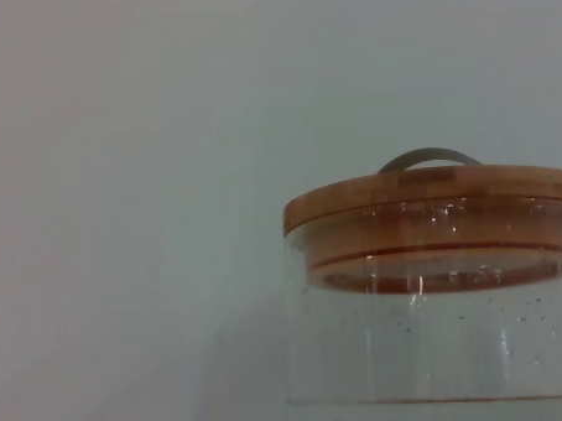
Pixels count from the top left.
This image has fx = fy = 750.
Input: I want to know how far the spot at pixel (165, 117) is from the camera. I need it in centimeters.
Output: 47.2 cm
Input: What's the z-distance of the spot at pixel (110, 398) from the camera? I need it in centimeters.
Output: 42.9 cm
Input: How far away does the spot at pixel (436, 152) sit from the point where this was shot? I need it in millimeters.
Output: 499 mm
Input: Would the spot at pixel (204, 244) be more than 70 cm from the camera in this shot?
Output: no
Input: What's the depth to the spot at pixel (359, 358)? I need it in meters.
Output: 0.326 m
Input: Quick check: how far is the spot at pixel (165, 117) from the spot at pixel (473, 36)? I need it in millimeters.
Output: 219 mm
